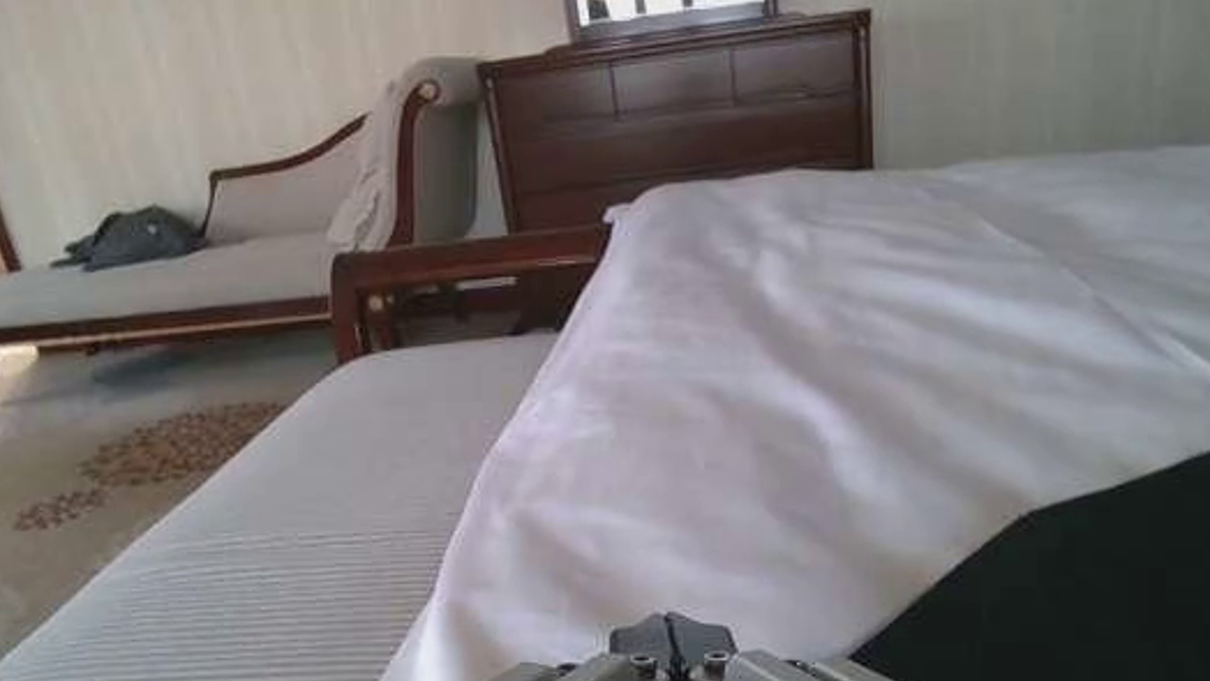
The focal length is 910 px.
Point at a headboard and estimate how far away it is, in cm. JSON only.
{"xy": [603, 121], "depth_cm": 277.2}
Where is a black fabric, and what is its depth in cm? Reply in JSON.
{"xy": [1158, 617], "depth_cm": 29.8}
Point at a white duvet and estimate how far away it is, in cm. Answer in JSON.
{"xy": [813, 379], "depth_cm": 54.0}
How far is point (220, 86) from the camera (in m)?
3.288
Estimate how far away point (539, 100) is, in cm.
276.9
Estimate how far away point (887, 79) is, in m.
3.081
